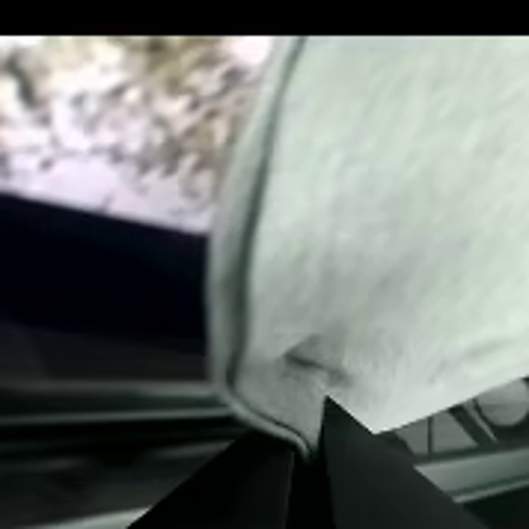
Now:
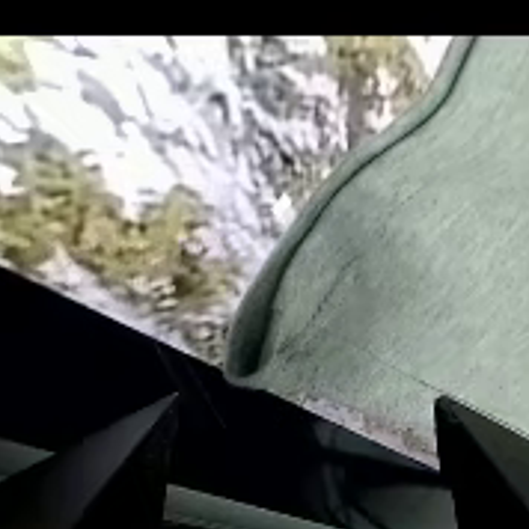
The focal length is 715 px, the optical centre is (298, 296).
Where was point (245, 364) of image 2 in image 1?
moved
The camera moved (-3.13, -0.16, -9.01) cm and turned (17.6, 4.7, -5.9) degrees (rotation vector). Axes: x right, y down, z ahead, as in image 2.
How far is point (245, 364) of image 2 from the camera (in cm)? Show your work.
Match in image 1: it moved, so can't triangulate
Depth by eye ≈ 20.0 cm
